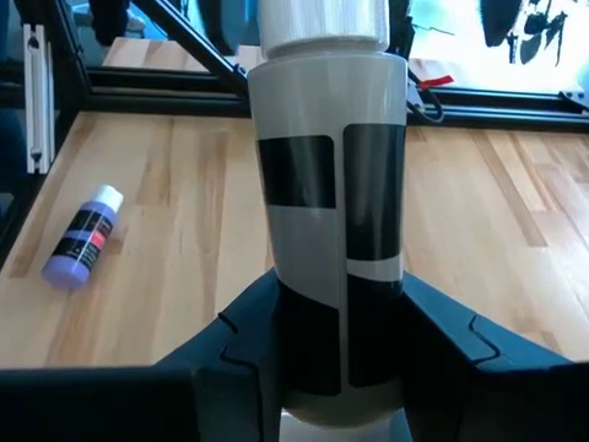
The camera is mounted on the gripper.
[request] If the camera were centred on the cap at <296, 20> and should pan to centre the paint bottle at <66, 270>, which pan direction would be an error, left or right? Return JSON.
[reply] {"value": "right"}
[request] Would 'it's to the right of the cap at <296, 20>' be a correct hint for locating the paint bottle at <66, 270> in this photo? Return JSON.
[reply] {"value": "no"}
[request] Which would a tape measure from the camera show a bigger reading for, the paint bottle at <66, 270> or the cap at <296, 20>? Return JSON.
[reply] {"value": "the paint bottle"}
